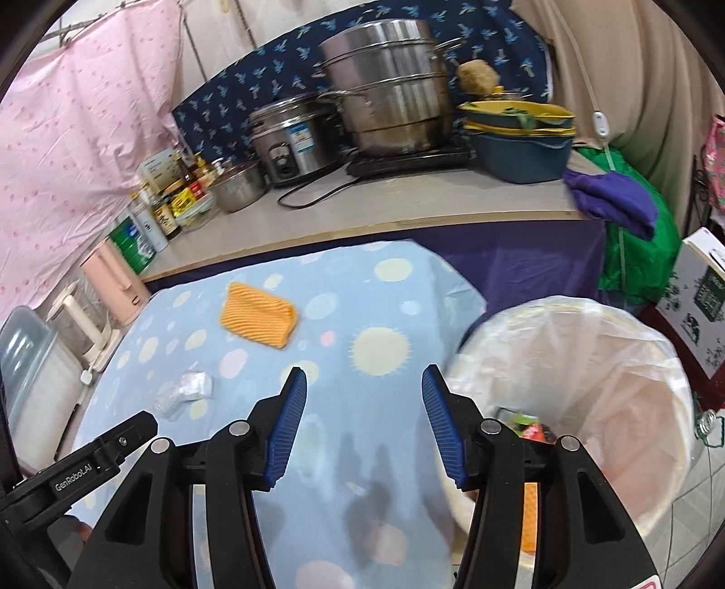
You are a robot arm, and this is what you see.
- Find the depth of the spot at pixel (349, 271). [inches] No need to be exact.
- Depth: 16 in.
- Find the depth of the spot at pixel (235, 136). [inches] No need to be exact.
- Depth: 36 in.
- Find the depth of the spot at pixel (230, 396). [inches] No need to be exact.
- Depth: 12 in.
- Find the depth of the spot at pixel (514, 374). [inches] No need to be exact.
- Depth: 11 in.
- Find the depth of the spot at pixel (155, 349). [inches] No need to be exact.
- Depth: 16 in.
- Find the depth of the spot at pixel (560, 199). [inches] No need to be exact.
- Depth: 14 in.
